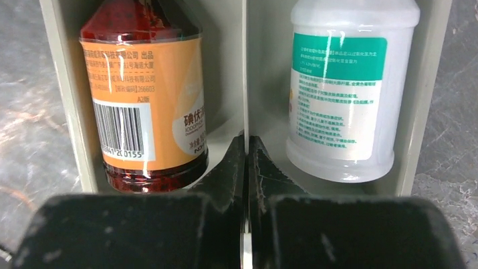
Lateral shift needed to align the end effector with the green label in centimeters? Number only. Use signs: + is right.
3.5
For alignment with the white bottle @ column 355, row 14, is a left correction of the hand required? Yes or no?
no
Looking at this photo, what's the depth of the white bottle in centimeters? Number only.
9.7
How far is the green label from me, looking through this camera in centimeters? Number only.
10.3
